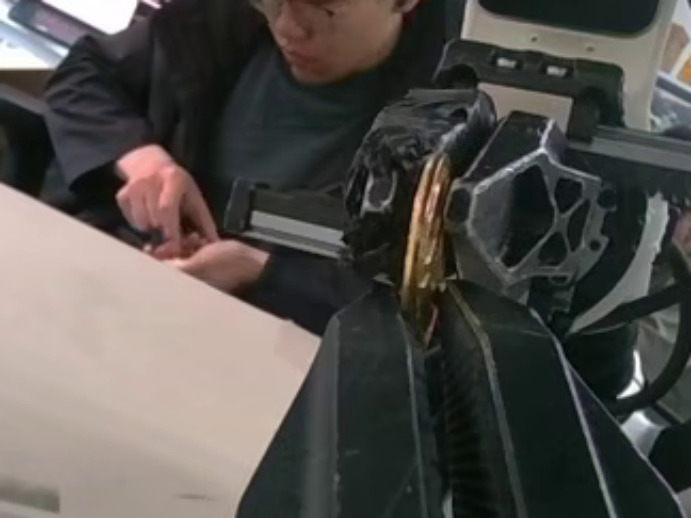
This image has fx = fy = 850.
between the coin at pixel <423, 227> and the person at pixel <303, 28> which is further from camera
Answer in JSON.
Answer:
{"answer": "person"}
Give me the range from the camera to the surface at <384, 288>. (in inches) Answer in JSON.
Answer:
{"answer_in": 3.5}
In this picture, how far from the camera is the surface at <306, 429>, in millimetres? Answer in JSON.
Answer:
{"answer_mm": 70}
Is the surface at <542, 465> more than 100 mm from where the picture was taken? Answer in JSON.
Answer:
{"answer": false}
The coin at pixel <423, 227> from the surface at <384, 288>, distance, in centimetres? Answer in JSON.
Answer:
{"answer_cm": 1.2}
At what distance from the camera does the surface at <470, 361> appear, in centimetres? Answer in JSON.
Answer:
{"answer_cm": 7.6}
